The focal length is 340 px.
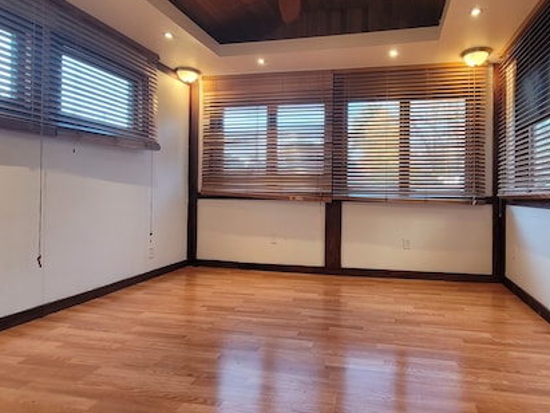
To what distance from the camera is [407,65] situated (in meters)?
3.60

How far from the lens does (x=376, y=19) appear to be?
3444mm

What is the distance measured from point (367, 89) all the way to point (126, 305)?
127 inches

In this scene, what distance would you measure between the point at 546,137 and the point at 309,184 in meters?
2.44

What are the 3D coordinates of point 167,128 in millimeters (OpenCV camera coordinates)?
(-1218, -951, 4310)

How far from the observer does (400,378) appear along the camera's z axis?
5.93ft

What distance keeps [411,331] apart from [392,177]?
185 centimetres

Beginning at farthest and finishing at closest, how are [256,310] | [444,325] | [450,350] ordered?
[256,310], [444,325], [450,350]

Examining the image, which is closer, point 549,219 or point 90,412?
point 90,412

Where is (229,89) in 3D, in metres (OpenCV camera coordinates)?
(-0.53, -1.50, 4.43)

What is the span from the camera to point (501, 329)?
2339 millimetres

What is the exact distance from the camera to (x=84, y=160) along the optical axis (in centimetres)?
329

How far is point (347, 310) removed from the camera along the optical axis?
288 centimetres

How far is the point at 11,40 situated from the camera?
265cm

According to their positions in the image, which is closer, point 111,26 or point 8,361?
point 8,361

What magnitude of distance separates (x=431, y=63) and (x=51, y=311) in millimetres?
4232

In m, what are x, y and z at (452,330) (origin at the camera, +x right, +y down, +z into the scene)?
(1.31, 0.90, 2.37)

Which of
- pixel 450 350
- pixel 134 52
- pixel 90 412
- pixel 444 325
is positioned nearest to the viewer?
pixel 90 412

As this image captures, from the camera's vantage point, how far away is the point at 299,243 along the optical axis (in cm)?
425

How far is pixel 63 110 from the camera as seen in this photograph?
301 centimetres

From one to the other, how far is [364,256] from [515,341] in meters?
1.94

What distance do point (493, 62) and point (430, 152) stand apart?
1192 millimetres
